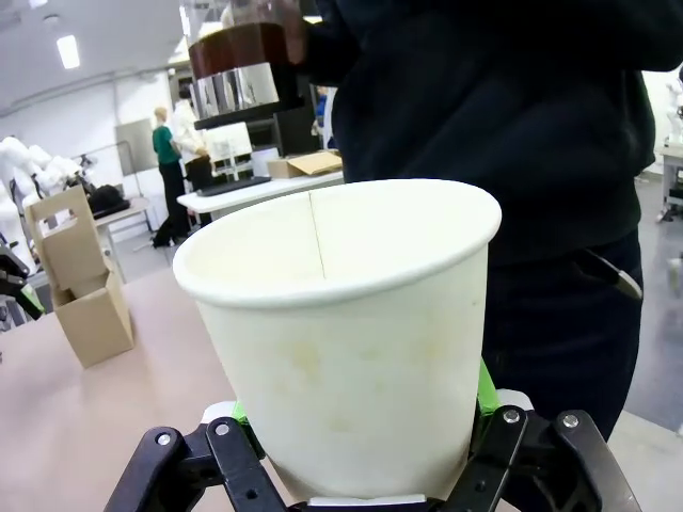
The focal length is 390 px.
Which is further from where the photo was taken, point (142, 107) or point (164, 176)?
point (142, 107)

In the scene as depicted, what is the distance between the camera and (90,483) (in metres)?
0.24

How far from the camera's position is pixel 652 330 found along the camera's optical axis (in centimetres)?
151.1

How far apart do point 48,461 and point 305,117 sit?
7.23 metres

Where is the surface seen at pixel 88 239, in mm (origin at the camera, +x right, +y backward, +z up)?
(-364, -473, 36)

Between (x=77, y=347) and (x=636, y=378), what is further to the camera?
(x=636, y=378)

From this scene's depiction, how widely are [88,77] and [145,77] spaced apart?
3.404 ft

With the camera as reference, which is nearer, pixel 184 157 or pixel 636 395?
pixel 636 395

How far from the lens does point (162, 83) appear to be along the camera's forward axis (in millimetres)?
5490

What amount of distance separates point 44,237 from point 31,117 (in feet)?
21.03

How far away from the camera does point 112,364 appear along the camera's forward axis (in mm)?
426

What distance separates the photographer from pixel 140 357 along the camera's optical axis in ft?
1.43

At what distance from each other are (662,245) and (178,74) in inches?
271.31

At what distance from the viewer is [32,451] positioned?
27.3 cm

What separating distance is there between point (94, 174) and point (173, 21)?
303.8 centimetres

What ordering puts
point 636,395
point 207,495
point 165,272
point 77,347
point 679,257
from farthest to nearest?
point 679,257, point 636,395, point 165,272, point 77,347, point 207,495

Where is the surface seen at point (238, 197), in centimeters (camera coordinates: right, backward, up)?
(-41.1, -148.9, 26.5)

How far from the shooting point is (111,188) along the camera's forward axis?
173.4 cm

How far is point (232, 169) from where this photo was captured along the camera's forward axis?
5.08 meters

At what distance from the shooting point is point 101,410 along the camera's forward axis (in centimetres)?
34.0

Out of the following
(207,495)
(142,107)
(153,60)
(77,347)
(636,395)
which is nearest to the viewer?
(207,495)

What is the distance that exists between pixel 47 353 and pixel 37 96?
6.41 metres

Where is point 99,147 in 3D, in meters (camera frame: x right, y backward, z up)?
(-3.889, -5.192, 1.879)
